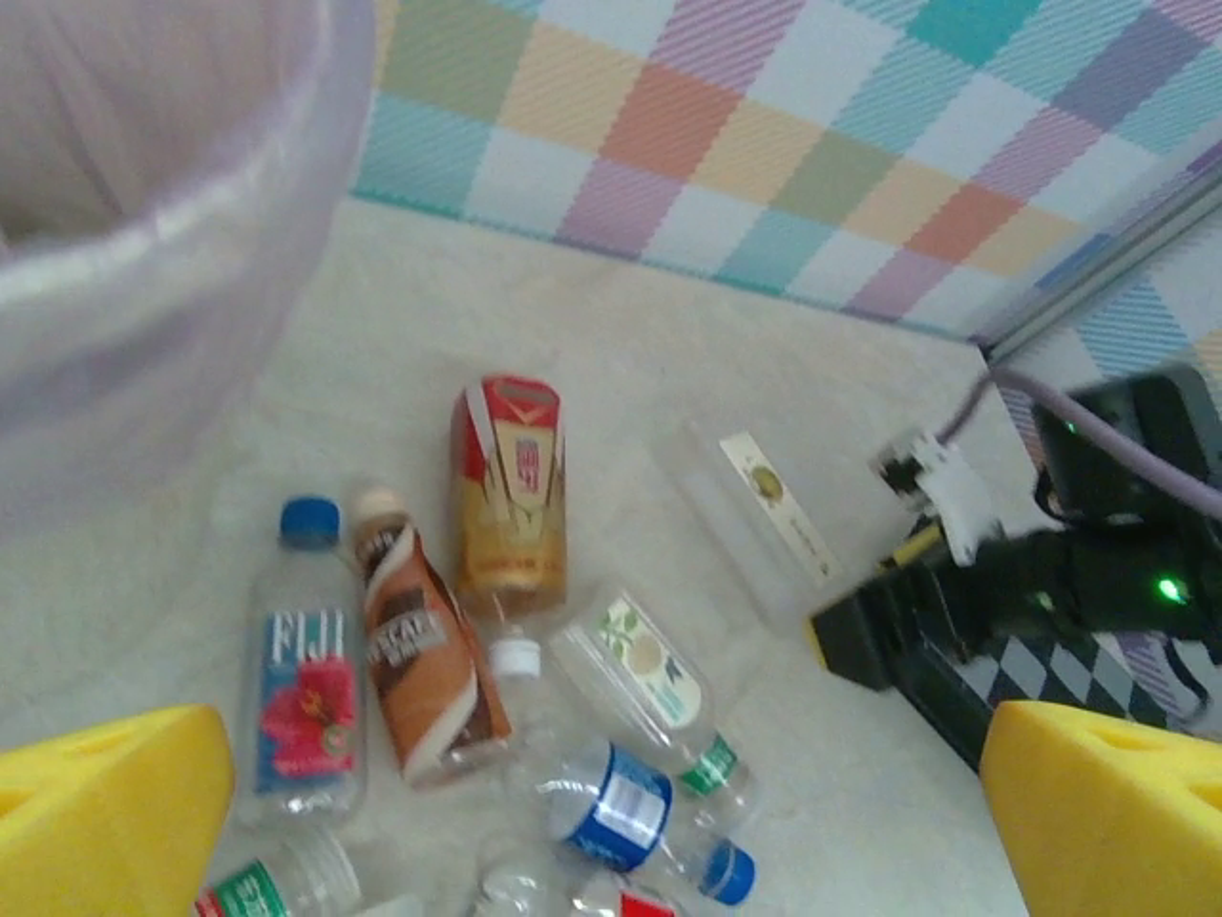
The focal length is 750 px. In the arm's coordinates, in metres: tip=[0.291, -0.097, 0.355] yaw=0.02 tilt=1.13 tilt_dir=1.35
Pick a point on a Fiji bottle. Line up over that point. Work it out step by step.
Fiji bottle: pixel (306, 660)
Going straight down, the gripper lands: below the picture
Gap right in the picture ≈ -0.018 m
Gap up in the picture ≈ 0.103 m
Picture right, in the arm's axes = (cos(yaw), sin(yaw)) = (cos(0.02), sin(0.02)) = (1.000, 0.020)
Picture up, in the arm's axes = (-sin(yaw), cos(yaw)) = (-0.020, 1.000)
Move = gap right × picture right + gap up × picture up = -0.018 × (1.000, 0.020) + 0.103 × (-0.020, 1.000) = (-0.020, 0.103) m
Goal = tip + move = (0.291, -0.097) + (-0.020, 0.103) = (0.271, 0.006) m
Distance to move = √((-0.020)² + 0.103²) = 0.105 m
Lined up before the move (within 0.02 m)? 0.105 ≥ 0.02, so no
